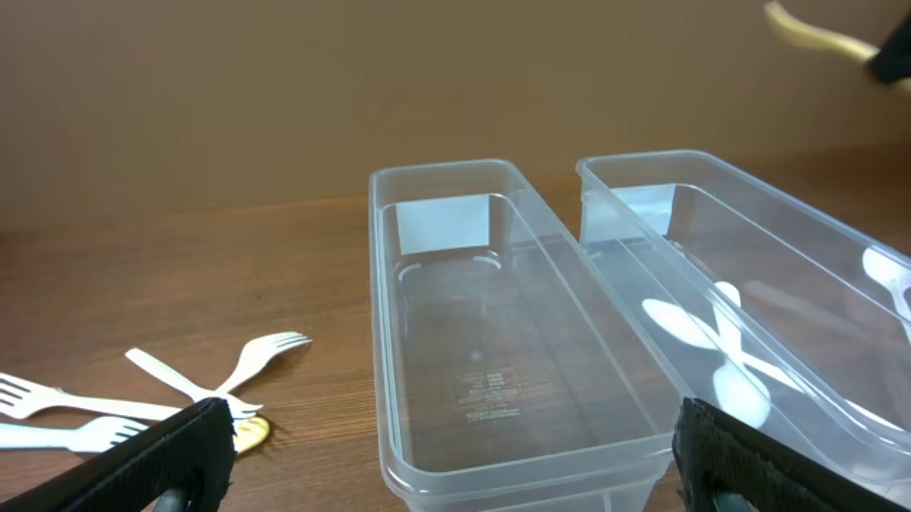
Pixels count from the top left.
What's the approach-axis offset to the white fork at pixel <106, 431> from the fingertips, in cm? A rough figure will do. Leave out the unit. 14
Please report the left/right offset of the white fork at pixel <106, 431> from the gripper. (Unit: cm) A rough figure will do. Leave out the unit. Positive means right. -22
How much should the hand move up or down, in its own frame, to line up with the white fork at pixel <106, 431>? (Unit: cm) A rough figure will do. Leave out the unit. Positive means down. 15
